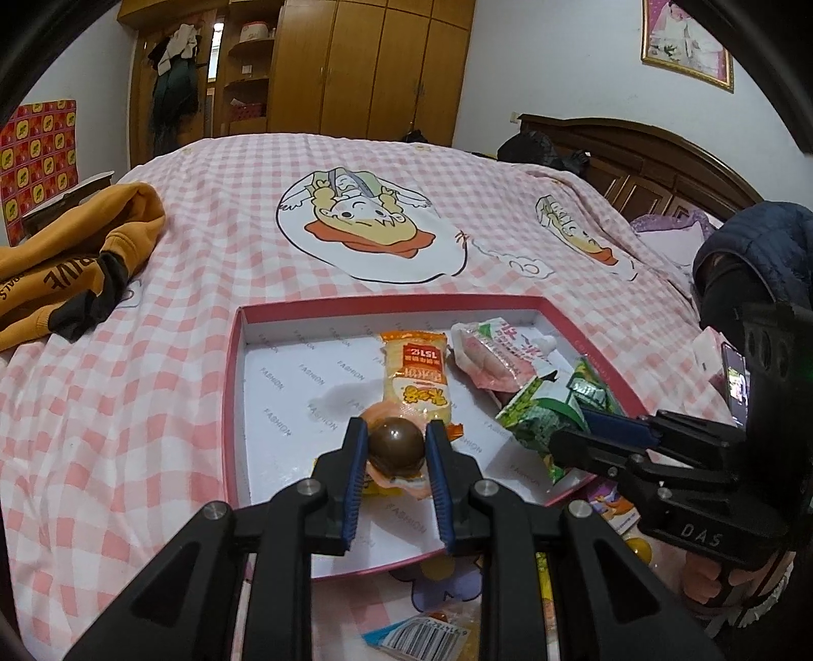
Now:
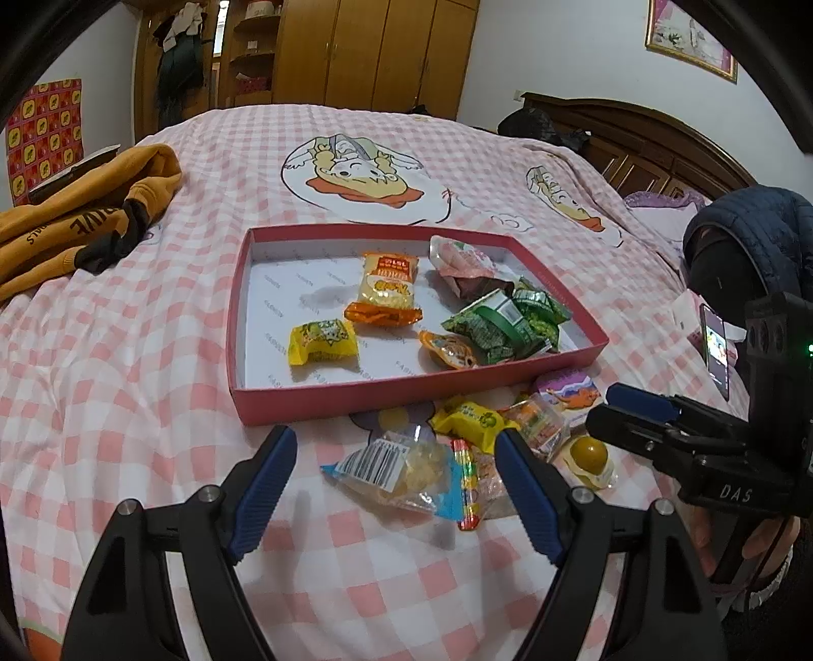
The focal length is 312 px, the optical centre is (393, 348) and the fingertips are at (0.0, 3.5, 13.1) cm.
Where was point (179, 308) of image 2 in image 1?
[160, 424]
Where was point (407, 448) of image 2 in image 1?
[468, 631]
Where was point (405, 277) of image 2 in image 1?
[438, 377]
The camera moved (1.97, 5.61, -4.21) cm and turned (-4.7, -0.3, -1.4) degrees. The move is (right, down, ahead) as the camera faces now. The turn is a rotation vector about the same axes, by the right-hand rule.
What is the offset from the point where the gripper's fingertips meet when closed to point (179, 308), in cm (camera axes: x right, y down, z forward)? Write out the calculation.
Match in image 1: (160, 424)
Lens distortion: too large to triangulate
Estimated depth ≈ 18.3 cm
Right of the camera ≈ -15.3 cm
Down from the camera ≈ -2.8 cm
Offset = (right, down, depth) - fingertips = (-15.3, -2.8, 18.3) - (0.0, 3.5, 13.1) = (-15.3, -6.3, 5.2) cm
If I closed now, would that point be between the fingertips? no
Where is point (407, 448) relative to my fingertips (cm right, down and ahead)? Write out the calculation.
Match in image 1: (468, 631)
Lens distortion: too large to triangulate
Estimated depth ≈ 12.9 cm
Right of the camera ≈ 0.6 cm
Down from the camera ≈ 4.3 cm
Offset = (right, down, depth) - fingertips = (0.6, 4.3, 12.9) - (0.0, 3.5, 13.1) = (0.6, 0.8, -0.2) cm
If I closed now, would that point be between the fingertips? yes
